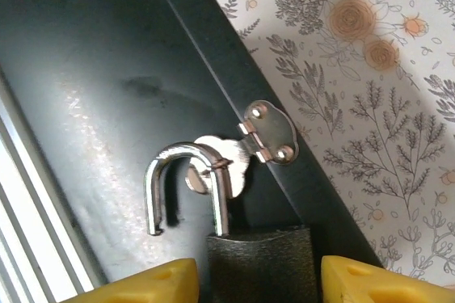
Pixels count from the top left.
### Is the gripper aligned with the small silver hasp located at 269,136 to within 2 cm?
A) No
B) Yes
A

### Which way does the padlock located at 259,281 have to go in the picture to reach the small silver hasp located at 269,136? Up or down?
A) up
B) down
A

